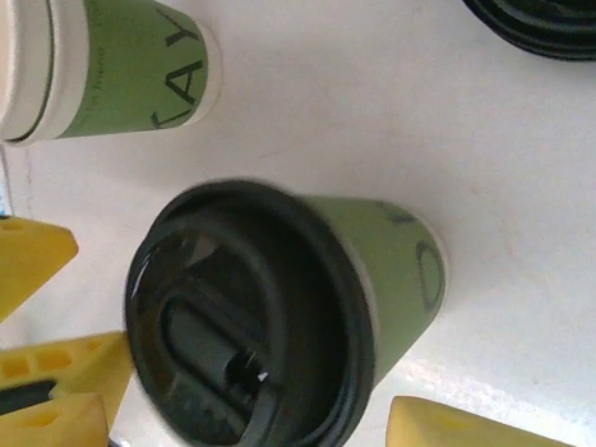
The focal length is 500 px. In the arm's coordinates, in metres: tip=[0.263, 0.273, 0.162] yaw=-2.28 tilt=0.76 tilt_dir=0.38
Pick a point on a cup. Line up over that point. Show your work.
Cup: at (275, 303)
Where the gripper would land: (357, 354)
Offset right in the image ≈ -0.015 m
Offset up in the image ≈ 0.014 m
Image right, in the arm's axes = (cos(yaw), sin(yaw)) = (cos(-2.28), sin(-2.28)) = (-0.651, -0.759)
Image up, in the arm's axes = (-sin(yaw), cos(yaw)) = (0.759, -0.651)
Move = offset right × image right + offset up × image up = -0.015 × (-0.651, -0.759) + 0.014 × (0.759, -0.651) = (0.020, 0.002) m
Target = tip + move = (0.263, 0.273) + (0.020, 0.002) = (0.283, 0.275) m
Length of the move = √(0.020² + 0.002²) = 0.02010 m
Already lined up (within 0.02 m)? 0.02010 ≥ 0.02, so no
